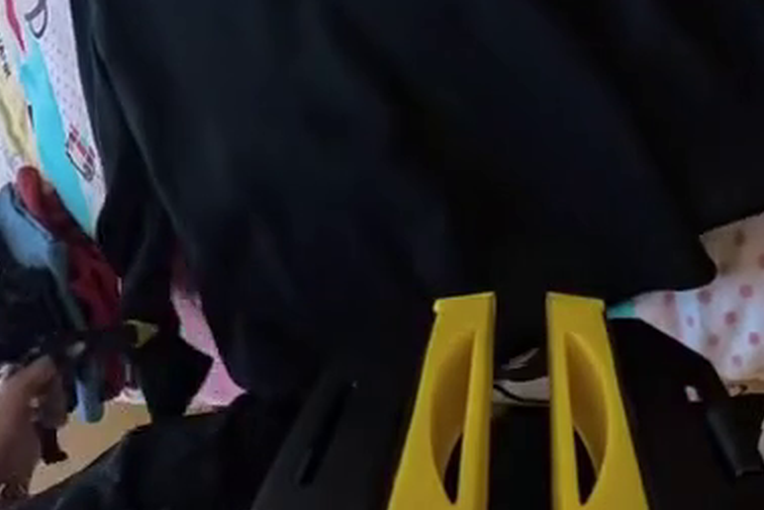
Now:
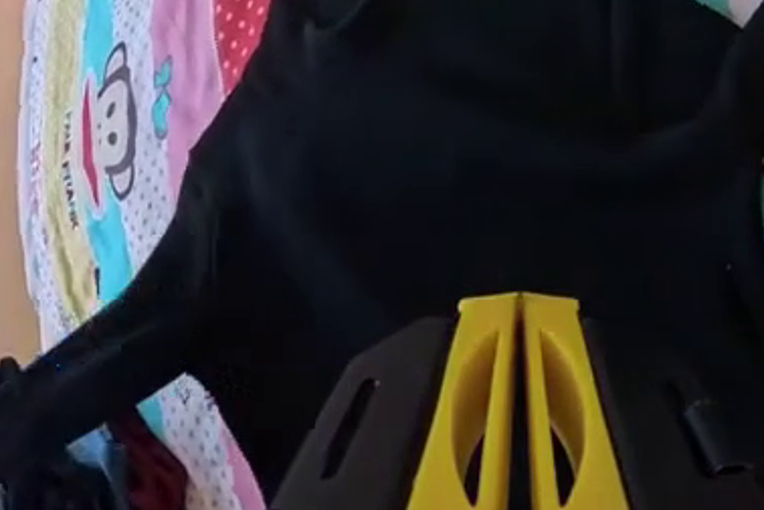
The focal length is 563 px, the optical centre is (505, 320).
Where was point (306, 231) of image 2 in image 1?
[162, 9]
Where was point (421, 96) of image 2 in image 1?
out of view
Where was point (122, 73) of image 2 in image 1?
out of view
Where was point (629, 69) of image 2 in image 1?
out of view
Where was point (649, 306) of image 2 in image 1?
out of view
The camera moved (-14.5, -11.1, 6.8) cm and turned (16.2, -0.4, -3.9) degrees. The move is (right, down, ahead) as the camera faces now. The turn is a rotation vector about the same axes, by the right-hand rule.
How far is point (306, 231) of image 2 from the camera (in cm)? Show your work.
In image 1: (162, 9)
Lens distortion: too large to triangulate
Estimated depth ≈ 42.9 cm
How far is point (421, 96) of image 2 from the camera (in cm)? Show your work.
In image 1: out of view, so can't triangulate
Estimated depth ≈ 38.3 cm
